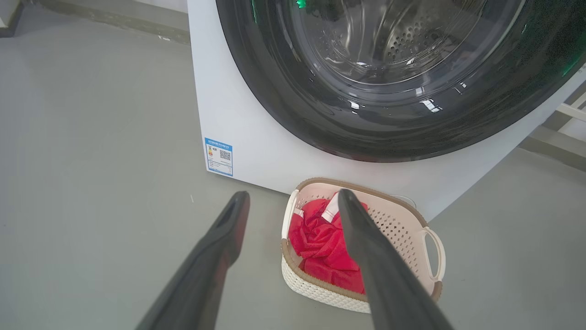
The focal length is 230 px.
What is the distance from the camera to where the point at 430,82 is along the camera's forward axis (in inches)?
13.88

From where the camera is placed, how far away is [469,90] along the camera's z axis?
1.054 feet

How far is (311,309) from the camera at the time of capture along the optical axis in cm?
44.7

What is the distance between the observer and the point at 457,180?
0.456 meters

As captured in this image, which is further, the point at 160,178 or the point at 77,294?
the point at 160,178

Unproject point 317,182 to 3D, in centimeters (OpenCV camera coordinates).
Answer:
(5.9, 5.4, 50.5)

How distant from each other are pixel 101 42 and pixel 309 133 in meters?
1.209

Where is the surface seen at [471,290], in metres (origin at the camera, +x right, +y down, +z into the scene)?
(0.433, 0.319, 0.520)

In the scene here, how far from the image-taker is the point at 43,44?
0.951 meters

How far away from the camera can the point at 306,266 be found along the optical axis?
0.431 m

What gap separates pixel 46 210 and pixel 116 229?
0.588 feet

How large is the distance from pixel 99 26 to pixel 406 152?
1.539 meters

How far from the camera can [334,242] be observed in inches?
16.25

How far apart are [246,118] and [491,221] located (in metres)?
0.809

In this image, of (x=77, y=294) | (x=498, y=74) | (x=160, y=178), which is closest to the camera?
(x=498, y=74)

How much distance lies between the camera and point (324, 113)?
0.389 m

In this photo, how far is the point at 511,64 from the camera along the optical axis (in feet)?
0.921

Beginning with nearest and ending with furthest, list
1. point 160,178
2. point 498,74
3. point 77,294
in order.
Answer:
point 498,74 → point 77,294 → point 160,178

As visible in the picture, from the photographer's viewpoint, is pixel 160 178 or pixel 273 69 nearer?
pixel 273 69

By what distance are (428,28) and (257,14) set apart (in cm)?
24.6

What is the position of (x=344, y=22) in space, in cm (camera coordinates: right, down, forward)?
(8.1, -20.8, 34.4)

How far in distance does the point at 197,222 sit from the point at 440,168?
551 millimetres

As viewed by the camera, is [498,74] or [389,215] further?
[389,215]
